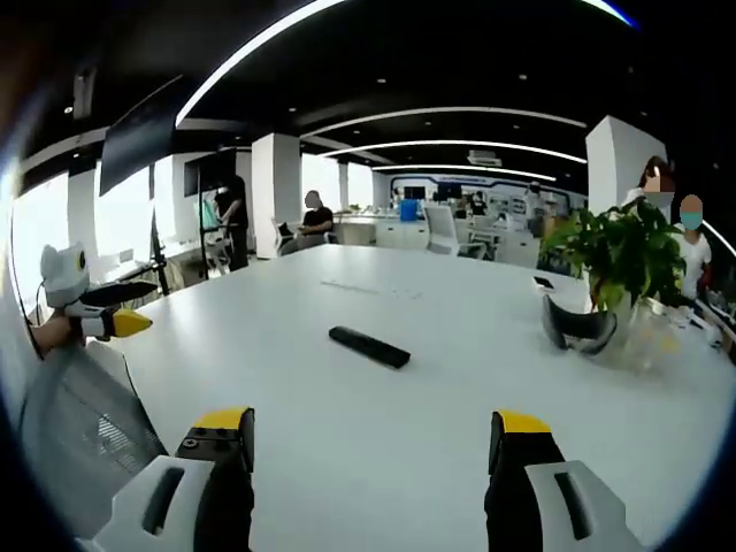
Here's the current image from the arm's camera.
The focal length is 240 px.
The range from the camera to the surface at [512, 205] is 443 cm.
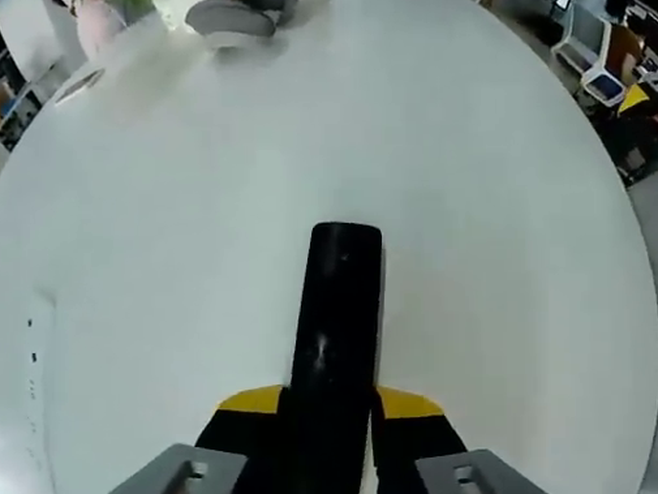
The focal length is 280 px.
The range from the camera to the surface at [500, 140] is 19 cm.
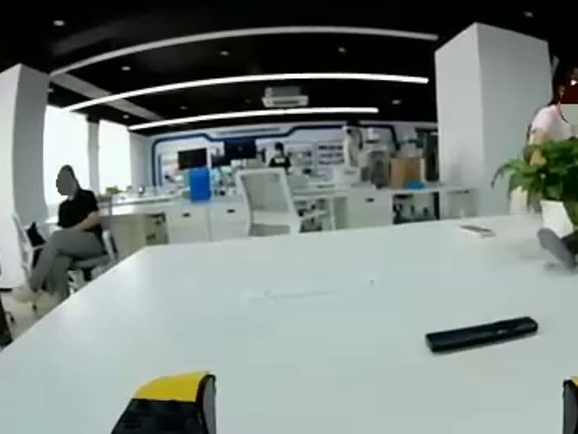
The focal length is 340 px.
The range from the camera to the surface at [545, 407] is 20 cm.
